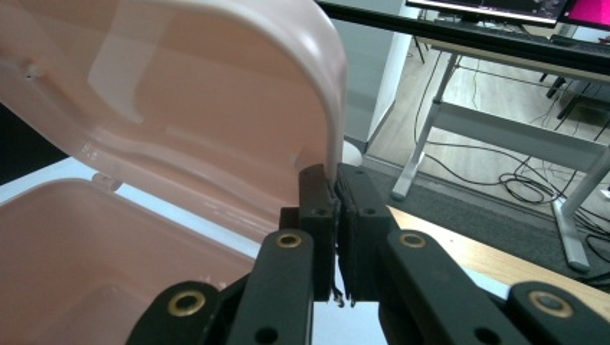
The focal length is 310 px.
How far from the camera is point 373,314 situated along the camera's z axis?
1.018ft

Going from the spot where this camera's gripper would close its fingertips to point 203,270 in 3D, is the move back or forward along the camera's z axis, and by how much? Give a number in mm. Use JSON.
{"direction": "forward", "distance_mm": 115}

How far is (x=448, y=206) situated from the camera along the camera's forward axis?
1.481 metres

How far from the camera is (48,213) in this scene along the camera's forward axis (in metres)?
0.233

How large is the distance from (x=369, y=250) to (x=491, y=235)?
153.4cm

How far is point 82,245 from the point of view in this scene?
266 millimetres

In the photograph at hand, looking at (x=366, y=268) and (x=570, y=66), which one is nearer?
(x=366, y=268)

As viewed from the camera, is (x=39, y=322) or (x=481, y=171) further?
(x=481, y=171)

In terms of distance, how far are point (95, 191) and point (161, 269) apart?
0.080m

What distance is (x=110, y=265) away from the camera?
0.287m

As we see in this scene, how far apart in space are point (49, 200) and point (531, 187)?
2.037m

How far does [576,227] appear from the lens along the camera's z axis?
1475 mm

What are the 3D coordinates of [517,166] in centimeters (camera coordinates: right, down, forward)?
(126.8, -3.6, 185.2)

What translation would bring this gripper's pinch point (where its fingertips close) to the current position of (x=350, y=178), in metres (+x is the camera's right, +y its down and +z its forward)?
(0.006, -0.004, -0.012)

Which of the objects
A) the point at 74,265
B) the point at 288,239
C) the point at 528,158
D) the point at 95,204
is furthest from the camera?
the point at 528,158

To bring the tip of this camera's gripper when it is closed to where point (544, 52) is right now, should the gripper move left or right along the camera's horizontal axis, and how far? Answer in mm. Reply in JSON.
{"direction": "right", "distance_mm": 585}

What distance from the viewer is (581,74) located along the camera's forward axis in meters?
0.825

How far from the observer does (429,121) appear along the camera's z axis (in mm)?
1586

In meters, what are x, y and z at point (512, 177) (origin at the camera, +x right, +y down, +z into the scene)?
(1.176, 0.031, 1.753)

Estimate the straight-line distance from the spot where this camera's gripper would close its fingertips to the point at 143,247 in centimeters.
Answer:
20.4

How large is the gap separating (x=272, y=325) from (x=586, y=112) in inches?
122.55

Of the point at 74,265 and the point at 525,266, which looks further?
the point at 525,266

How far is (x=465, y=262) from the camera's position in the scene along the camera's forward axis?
40.6 centimetres

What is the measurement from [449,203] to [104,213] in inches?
60.02

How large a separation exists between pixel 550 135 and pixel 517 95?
1.513m

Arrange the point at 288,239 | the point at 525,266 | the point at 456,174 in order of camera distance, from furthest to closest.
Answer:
the point at 456,174 > the point at 525,266 > the point at 288,239

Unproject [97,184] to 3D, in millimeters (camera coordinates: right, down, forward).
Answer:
(-158, 10, 236)
